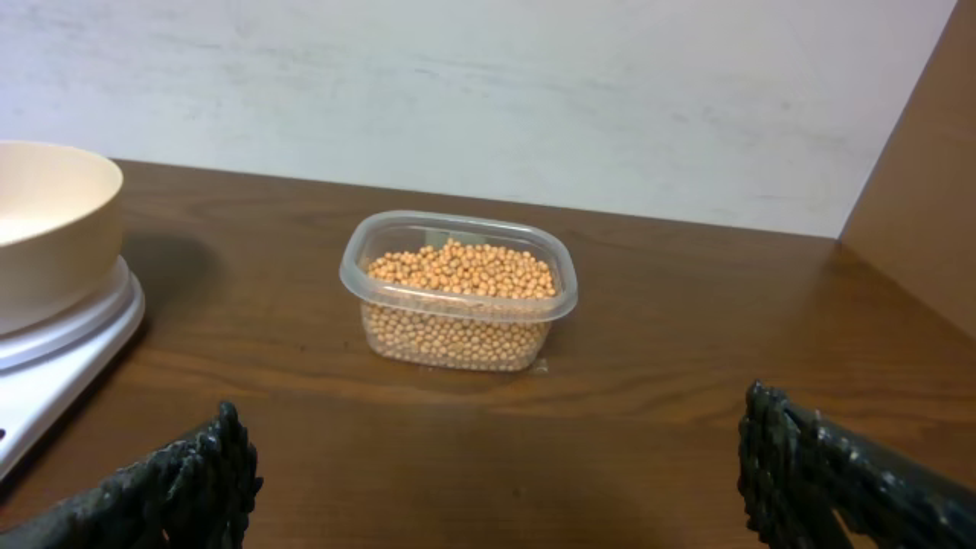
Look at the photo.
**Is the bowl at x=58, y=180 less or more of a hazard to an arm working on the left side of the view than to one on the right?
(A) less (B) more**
B

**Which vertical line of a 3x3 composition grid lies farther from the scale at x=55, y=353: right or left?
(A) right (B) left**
A

